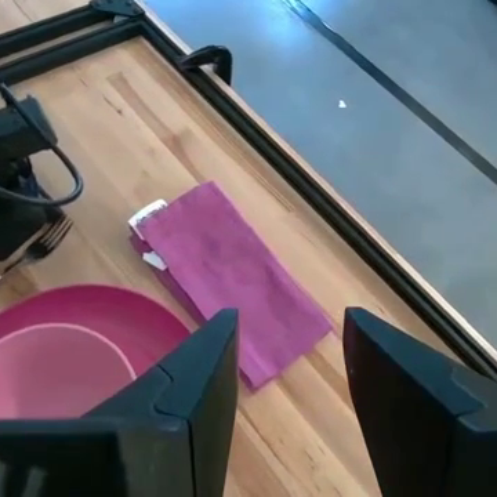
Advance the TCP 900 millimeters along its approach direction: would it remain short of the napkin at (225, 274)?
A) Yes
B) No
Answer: B
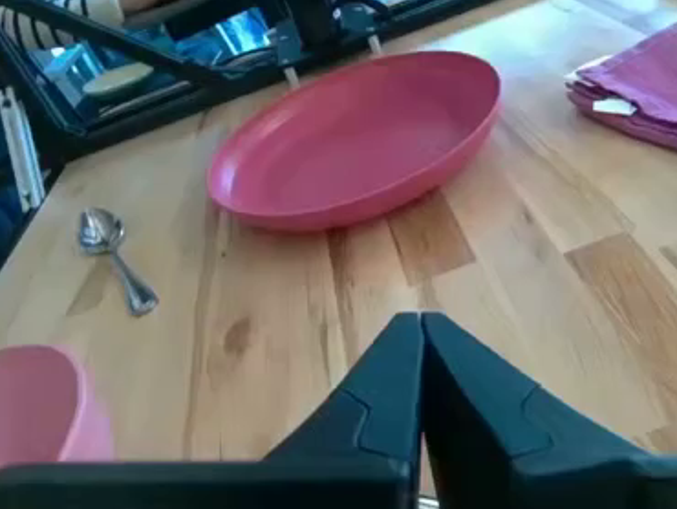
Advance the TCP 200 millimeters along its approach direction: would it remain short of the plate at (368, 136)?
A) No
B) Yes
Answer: B
